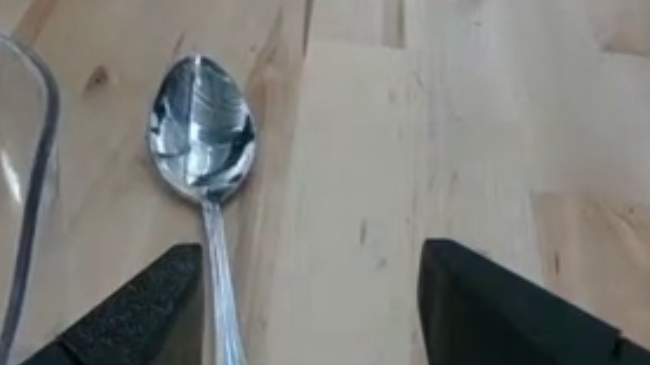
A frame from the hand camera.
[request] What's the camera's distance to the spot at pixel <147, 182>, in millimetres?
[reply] 270 mm
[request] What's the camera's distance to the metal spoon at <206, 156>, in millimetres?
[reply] 264 mm
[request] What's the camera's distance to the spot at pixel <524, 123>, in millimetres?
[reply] 311 mm
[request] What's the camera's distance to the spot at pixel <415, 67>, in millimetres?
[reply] 331 mm
